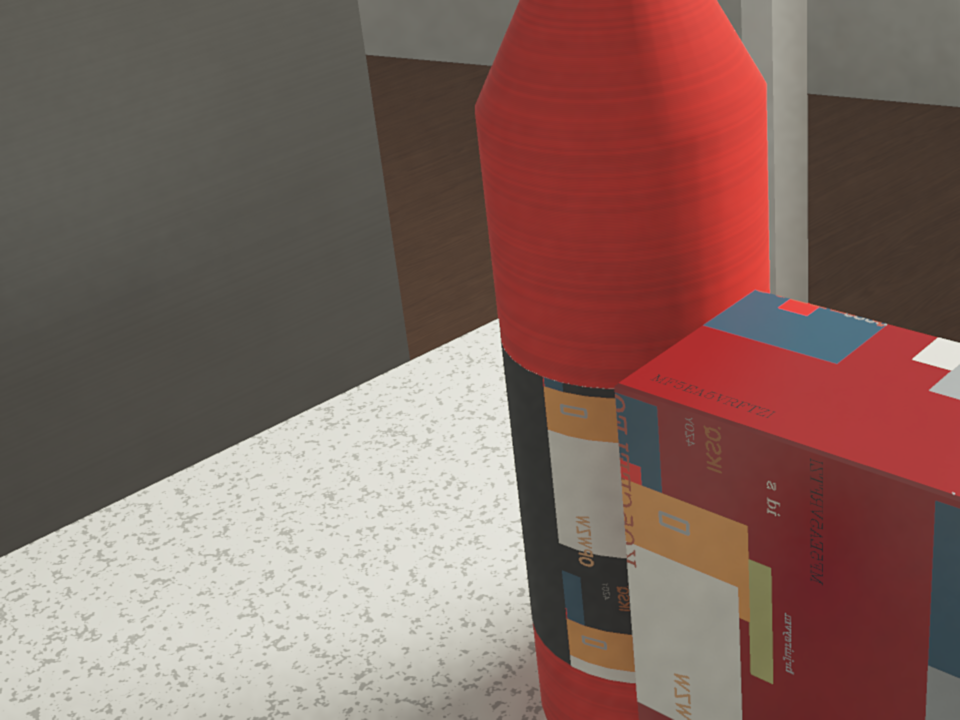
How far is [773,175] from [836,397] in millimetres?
2137

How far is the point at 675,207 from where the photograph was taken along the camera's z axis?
429 millimetres

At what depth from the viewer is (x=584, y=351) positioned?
1.488 feet

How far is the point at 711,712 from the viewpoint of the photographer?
16.10 inches

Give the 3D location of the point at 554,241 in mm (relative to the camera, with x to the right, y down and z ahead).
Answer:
(22, -35, 440)

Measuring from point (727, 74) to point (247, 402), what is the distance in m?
0.59

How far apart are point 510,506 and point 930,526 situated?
365 millimetres

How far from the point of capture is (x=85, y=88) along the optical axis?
82.8 cm

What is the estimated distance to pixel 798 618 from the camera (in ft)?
1.22

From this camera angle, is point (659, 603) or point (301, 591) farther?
point (301, 591)

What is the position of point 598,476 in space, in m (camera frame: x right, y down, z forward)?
(0.037, 0.037, 0.474)

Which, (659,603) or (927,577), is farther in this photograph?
(659,603)

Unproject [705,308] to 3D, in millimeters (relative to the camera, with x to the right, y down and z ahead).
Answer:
(67, -15, 447)

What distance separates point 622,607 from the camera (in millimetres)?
496

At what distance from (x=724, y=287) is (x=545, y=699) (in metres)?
0.19

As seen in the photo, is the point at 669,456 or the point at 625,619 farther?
the point at 625,619

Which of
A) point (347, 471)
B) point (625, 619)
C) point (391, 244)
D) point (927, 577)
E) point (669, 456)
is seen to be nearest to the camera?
point (927, 577)

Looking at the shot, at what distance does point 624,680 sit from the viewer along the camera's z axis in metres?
0.51

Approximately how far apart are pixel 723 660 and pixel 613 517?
91 millimetres

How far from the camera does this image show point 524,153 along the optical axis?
0.43 metres

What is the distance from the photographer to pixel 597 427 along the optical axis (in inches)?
18.31

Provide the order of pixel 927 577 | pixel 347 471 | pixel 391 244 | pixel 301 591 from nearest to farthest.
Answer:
pixel 927 577
pixel 301 591
pixel 347 471
pixel 391 244
